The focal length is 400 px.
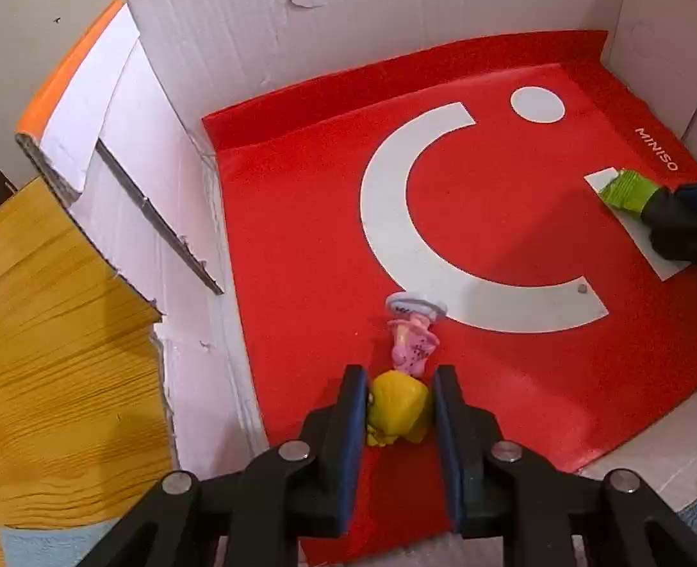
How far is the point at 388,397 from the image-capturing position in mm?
110

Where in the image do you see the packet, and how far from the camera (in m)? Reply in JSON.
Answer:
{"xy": [626, 190], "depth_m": 0.144}

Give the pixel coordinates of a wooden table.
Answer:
(32, 378)

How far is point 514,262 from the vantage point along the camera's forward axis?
0.148 meters

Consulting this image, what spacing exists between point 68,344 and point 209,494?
0.166 m

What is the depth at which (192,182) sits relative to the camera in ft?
0.550

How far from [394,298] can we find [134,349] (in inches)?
4.98

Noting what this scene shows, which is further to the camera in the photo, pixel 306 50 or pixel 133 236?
pixel 306 50

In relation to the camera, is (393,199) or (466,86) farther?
(466,86)

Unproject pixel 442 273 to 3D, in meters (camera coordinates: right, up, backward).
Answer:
(0.037, 0.004, -0.151)

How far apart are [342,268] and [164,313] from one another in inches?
2.93

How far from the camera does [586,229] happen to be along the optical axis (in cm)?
14.8

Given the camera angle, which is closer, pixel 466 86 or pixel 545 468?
pixel 545 468

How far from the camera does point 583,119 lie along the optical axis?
0.178m

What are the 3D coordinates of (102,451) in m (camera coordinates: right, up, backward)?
(-0.118, -0.078, -0.146)

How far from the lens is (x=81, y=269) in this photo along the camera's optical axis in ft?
0.658

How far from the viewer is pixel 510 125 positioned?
182 mm

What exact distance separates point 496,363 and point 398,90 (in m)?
0.156

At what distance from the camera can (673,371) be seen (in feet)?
0.366
